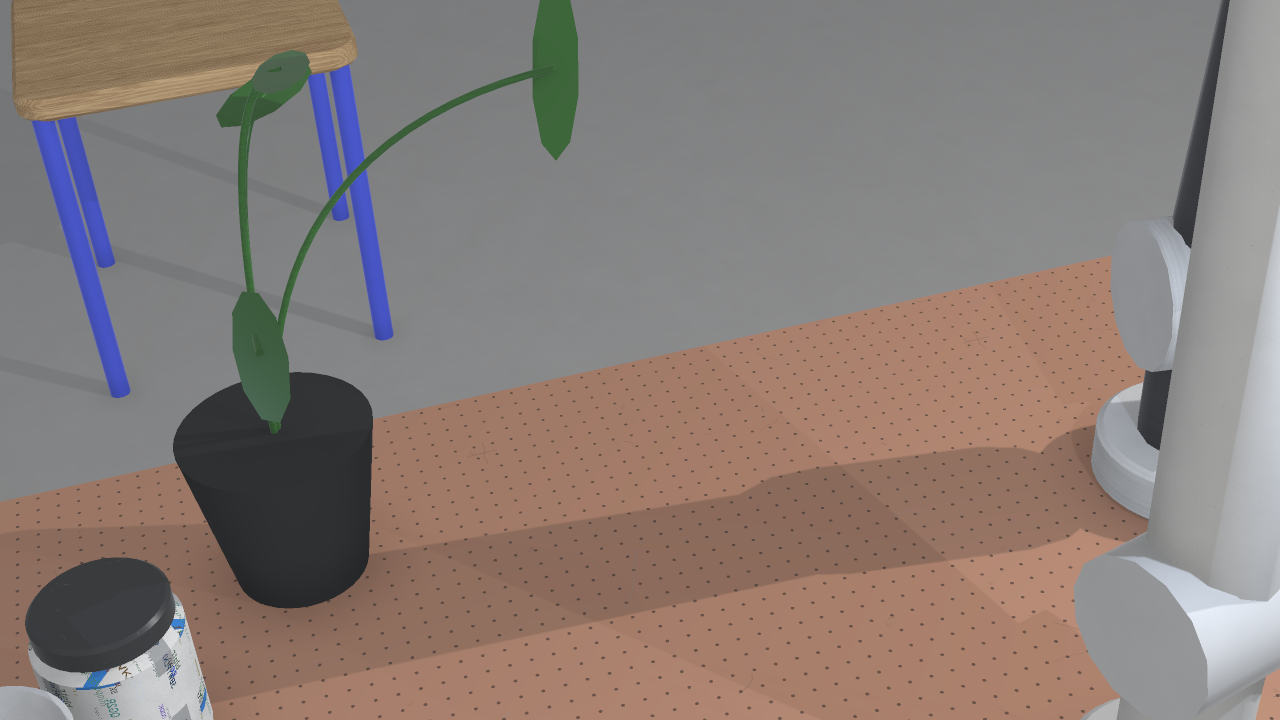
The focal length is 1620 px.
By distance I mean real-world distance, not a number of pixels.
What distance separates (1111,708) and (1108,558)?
0.144 meters

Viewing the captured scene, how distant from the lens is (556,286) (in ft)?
8.142

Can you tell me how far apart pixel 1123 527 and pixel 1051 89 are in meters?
2.131

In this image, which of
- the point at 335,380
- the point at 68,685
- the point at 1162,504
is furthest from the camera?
the point at 335,380

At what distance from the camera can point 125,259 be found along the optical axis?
8.575ft

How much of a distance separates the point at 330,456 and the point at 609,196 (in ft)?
6.070

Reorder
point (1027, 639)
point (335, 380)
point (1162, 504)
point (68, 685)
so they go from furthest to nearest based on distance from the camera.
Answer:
point (335, 380) → point (1027, 639) → point (68, 685) → point (1162, 504)

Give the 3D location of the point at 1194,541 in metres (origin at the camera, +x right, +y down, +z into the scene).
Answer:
(0.224, 0.073, 0.657)

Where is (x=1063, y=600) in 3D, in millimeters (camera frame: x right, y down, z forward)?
(237, 135, 910)

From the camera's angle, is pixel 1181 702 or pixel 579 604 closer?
pixel 1181 702

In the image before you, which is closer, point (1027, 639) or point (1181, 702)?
point (1181, 702)

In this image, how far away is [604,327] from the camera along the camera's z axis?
238.2cm

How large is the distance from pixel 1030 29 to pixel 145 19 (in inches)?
68.12

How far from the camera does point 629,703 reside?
33.97 inches

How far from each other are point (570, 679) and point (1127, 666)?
308 mm

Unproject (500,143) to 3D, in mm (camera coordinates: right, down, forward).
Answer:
(-248, -385, 2884)

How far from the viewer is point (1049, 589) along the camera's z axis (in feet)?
3.013

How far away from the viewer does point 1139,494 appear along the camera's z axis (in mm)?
954

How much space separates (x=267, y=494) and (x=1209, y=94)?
0.534m

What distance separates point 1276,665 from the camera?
68.7 cm

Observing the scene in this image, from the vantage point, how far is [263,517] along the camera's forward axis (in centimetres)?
88.0

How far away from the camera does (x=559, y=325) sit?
94.19 inches
